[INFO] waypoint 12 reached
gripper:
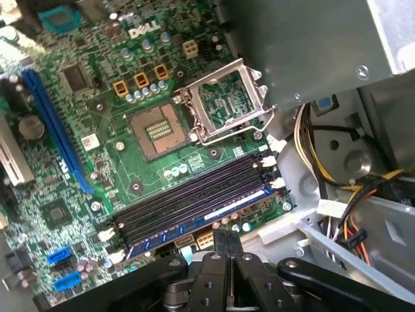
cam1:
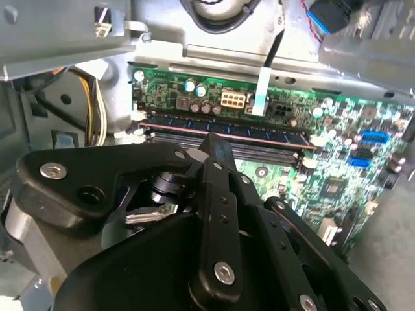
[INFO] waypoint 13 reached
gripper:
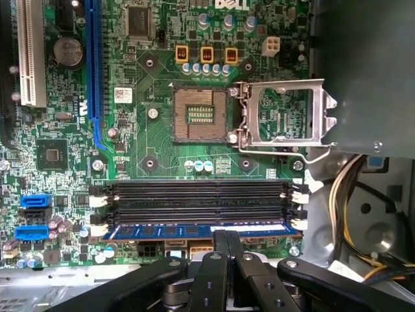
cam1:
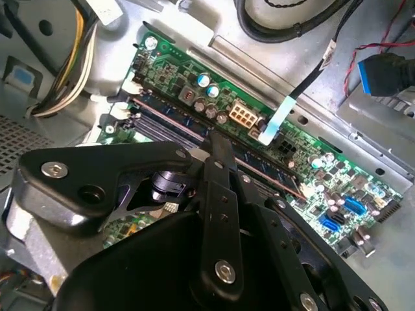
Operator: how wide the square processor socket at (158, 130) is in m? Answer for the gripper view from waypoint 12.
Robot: 0.04m
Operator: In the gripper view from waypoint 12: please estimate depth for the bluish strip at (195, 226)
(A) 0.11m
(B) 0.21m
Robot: (B)
